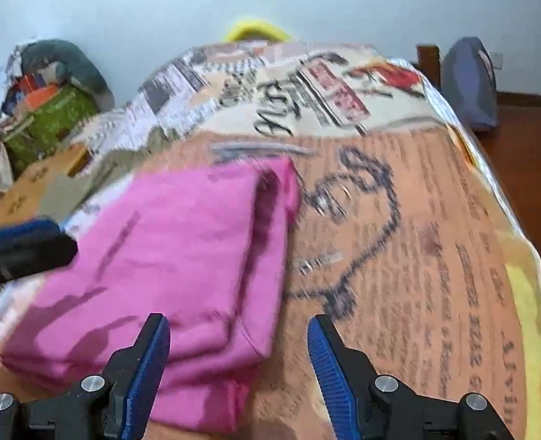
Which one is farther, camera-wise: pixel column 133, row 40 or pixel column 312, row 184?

pixel column 133, row 40

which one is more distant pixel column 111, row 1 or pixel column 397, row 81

pixel column 111, row 1

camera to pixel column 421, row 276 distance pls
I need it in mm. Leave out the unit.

223

